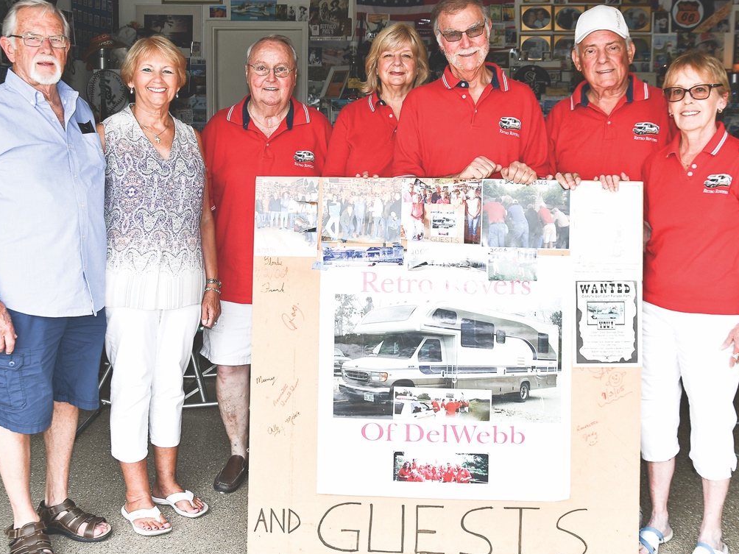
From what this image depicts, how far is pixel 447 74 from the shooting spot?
2.67 m

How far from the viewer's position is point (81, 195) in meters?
2.35

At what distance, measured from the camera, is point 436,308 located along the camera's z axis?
2.26 m

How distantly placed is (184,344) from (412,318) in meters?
0.90

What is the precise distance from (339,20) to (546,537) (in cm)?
574

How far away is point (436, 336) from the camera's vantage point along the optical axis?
2.25 m

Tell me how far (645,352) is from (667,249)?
0.36 meters

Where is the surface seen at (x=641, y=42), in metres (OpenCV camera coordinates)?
(2.56, -2.21, 6.84)

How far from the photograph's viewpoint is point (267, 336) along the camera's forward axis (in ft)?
7.56

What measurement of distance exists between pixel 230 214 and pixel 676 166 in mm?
1670

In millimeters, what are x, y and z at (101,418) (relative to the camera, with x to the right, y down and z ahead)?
(-1403, 743, 3808)

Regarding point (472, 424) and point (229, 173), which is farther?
point (229, 173)

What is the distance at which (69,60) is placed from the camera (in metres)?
6.12

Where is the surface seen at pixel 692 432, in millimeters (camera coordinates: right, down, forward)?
(1065, 515, 2412)

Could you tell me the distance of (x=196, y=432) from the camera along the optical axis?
12.0 ft

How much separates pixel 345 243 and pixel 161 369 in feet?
2.90

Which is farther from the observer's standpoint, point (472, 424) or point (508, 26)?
point (508, 26)

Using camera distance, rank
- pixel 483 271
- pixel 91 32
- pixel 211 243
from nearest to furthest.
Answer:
1. pixel 483 271
2. pixel 211 243
3. pixel 91 32

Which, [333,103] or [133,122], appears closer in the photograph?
[133,122]

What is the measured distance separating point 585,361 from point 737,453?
169 cm

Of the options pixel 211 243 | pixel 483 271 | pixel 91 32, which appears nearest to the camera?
pixel 483 271

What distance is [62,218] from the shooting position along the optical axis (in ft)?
7.56

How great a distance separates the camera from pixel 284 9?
6926 mm
